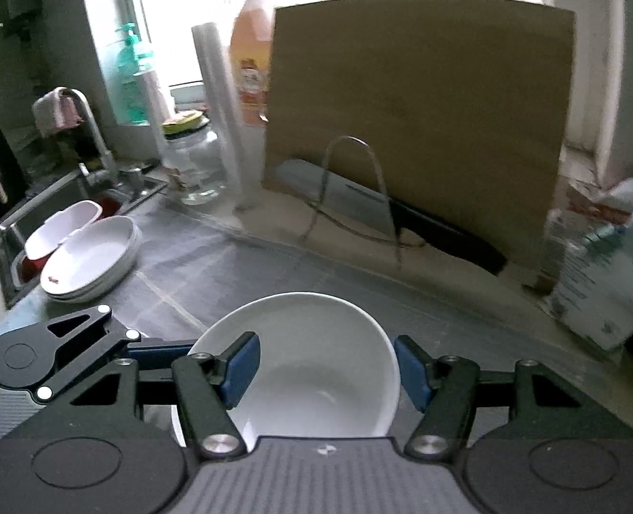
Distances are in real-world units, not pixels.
distance from the point at x=299, y=276 to the point at x=439, y=350? Tell me briefly.
It's about 18 cm.

For the log: distance between the point at x=226, y=126 and the point at x=272, y=97? Tell me briefly.
I get 9 cm.

the depth at the point at x=560, y=187? Tell me briefly.
That's 28 cm.

